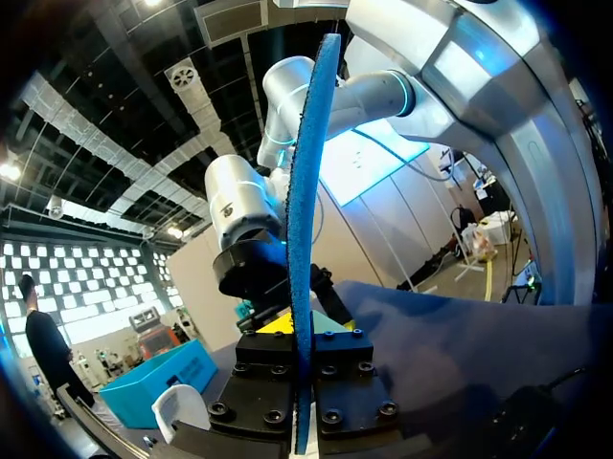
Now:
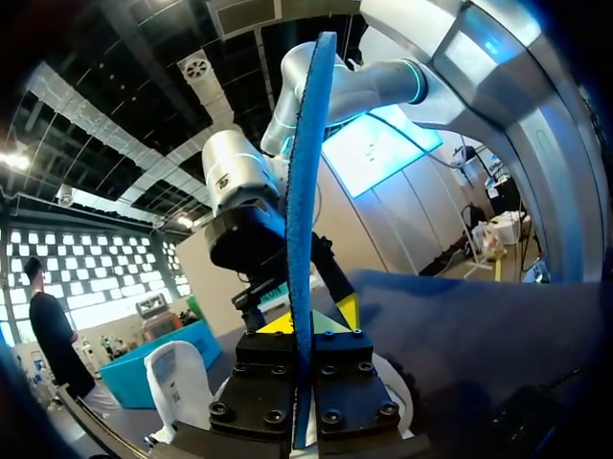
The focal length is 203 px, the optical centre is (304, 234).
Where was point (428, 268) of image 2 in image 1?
[419, 272]
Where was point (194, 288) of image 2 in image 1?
[186, 299]
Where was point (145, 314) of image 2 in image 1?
[138, 327]
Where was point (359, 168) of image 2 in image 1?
[347, 176]
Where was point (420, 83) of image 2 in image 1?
[408, 95]
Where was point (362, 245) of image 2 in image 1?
[352, 252]
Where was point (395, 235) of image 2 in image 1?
[384, 241]
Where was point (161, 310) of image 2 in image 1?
[154, 323]
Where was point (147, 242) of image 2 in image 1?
[137, 253]
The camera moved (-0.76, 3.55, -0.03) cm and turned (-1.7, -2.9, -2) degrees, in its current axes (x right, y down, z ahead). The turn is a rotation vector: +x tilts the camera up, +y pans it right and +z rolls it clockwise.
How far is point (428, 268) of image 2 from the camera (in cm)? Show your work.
Same point in image 1: (419, 272)
Lens distortion: too large to triangulate
Depth by eye ≈ 204.7 cm
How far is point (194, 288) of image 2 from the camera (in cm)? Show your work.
Same point in image 1: (186, 299)
Lens distortion: too large to triangulate
Depth by eye ≈ 239.6 cm
